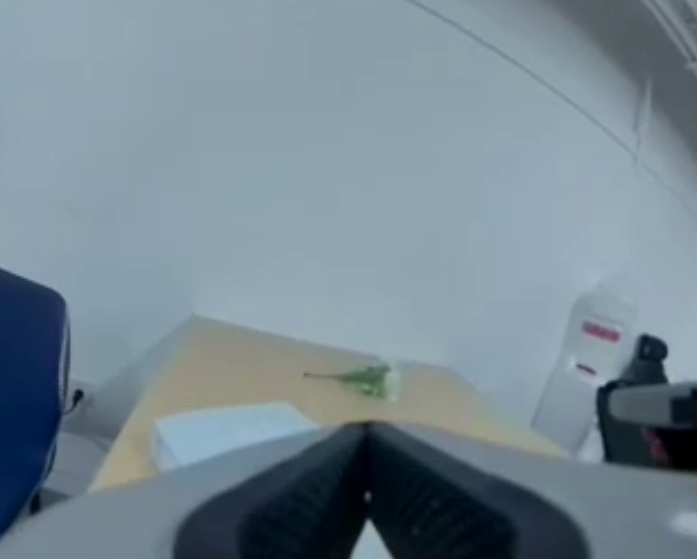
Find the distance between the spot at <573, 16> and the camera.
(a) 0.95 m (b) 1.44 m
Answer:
(b)
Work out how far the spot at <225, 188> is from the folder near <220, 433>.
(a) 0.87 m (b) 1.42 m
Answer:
(a)
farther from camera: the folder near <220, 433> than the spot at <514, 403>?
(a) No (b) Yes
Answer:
(a)
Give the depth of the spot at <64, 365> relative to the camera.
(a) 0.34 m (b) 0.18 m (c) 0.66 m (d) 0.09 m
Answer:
(c)
